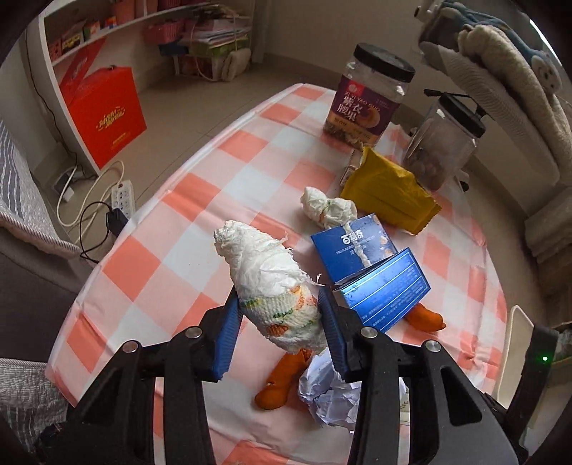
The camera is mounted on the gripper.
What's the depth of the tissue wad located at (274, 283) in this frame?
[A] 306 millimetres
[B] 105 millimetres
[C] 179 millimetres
B
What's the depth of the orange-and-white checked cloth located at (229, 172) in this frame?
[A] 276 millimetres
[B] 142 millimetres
A
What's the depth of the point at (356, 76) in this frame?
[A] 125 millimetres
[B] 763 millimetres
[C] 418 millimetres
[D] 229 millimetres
D
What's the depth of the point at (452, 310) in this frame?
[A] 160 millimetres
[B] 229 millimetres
B
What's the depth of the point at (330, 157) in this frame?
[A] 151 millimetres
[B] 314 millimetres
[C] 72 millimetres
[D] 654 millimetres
B
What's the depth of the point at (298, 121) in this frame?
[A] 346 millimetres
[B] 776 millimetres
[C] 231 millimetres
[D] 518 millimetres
A
